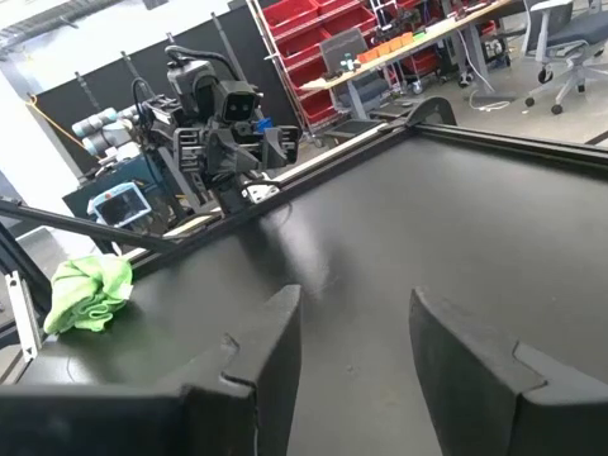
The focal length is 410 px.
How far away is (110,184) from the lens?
2.419 meters

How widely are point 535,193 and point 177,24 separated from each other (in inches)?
165.94

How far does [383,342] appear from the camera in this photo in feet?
1.148

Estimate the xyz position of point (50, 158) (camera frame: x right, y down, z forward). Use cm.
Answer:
(-231.8, -63.0, 381.6)

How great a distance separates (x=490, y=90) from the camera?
3.238 m

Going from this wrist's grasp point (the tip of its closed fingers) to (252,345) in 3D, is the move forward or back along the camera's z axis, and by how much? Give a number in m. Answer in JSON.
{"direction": "back", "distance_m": 0.038}

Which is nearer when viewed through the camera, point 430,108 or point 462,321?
point 462,321

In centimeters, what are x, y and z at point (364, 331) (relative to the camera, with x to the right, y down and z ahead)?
(5.6, 9.5, 37.5)

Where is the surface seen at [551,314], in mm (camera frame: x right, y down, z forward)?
(185, 65, 297)

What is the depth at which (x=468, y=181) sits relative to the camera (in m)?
0.542

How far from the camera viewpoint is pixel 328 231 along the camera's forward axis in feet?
1.960

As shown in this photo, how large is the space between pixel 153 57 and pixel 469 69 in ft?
8.938

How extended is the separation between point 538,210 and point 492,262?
9.3 centimetres

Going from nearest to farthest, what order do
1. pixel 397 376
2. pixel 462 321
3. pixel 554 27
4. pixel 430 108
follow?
pixel 462 321 → pixel 397 376 → pixel 430 108 → pixel 554 27

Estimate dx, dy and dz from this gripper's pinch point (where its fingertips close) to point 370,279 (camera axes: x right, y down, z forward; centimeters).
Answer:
(5.8, 3.7, 33.6)

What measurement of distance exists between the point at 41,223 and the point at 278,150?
0.416m

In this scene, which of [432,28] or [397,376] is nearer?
[397,376]

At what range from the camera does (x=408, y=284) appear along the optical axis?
40.2cm

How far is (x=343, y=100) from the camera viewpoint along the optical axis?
129.19 inches

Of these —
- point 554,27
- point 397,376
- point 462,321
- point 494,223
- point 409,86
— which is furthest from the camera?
point 409,86

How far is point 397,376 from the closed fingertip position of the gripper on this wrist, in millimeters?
232

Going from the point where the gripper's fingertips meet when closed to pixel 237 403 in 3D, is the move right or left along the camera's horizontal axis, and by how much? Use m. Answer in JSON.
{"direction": "left", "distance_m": 0.023}

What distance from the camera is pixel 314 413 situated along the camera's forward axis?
1.034 ft

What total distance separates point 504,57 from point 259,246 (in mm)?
3599

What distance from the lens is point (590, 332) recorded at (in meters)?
0.270

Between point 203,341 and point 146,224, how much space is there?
7.112 ft

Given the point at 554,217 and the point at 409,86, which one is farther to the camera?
the point at 409,86
